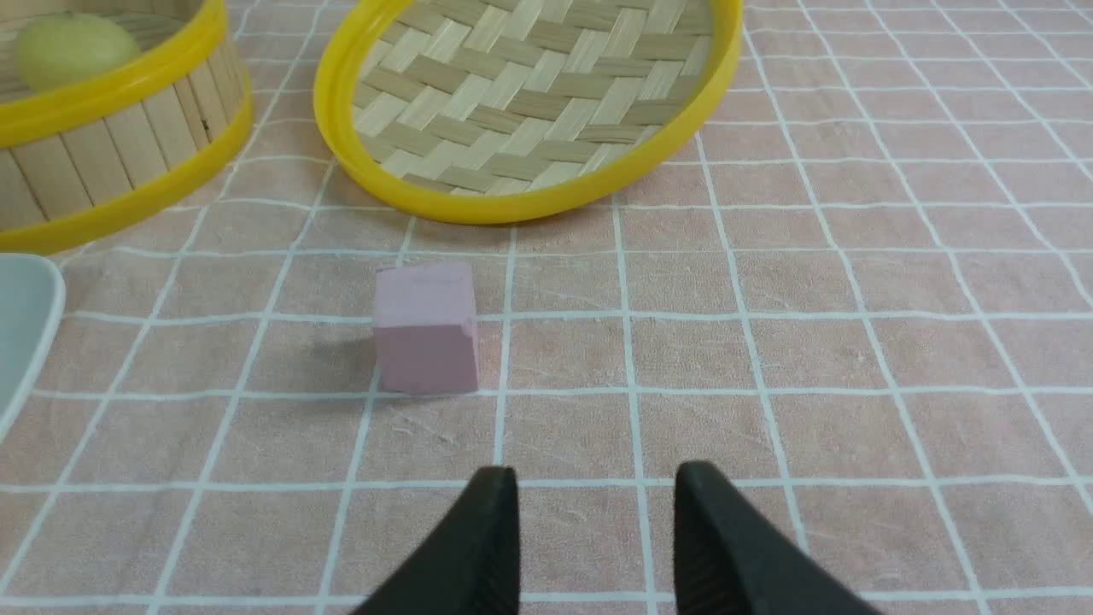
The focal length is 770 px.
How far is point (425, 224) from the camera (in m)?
0.370
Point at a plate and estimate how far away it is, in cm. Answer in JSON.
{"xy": [26, 325], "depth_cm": 29.7}
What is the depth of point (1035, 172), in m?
0.402
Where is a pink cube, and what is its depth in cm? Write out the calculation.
Pixel: (424, 326)
Edge pixels: (422, 264), (427, 393)
Size in the image = sqrt((427 - 422)^2 + (393 - 264)^2) = 129 px
Actual size: about 4.8 cm
Depth = focal length * actual size / size in the image = 770 * 4.8 / 129 = 28.7 cm
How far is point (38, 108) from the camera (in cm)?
32.0
